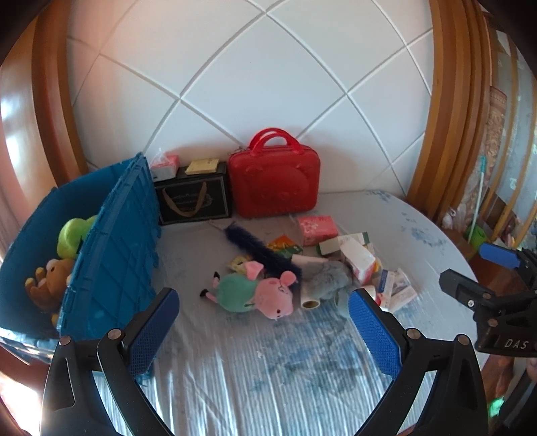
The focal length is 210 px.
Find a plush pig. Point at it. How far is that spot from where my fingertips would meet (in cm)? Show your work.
Where the fingertips would meet: at (264, 282), depth ~ 13.1 cm
Plush pig: at (237, 292), depth ~ 43.8 cm
Ahead = object depth - fingertip depth = 43.8 - 13.1 = 30.7 cm
Right of the fingertips ~ -5.9 cm
Down from the fingertips ~ 10.7 cm
Distance = sqrt(ahead**2 + right**2 + down**2) = sqrt(30.7**2 + (-5.9)**2 + 10.7**2) = 33.0 cm
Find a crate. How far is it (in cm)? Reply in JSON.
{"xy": [109, 288], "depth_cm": 23.2}
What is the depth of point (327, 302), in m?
0.486
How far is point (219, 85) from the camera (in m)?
0.551
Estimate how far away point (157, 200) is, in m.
0.614
